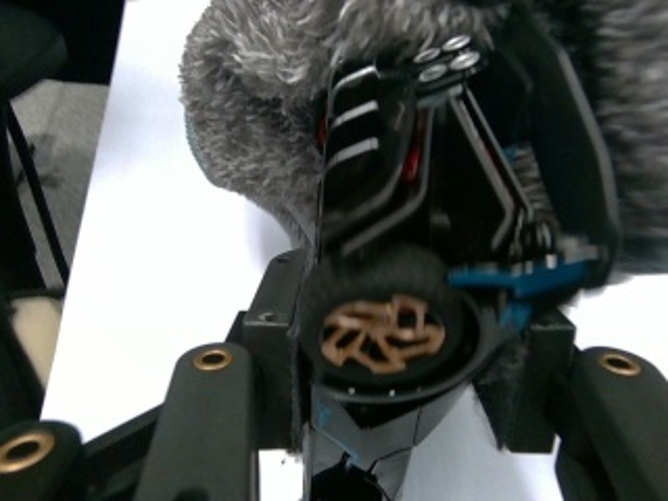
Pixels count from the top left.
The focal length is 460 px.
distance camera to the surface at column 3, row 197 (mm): 401
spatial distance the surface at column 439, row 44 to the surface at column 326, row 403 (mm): 64
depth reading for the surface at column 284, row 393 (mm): 74
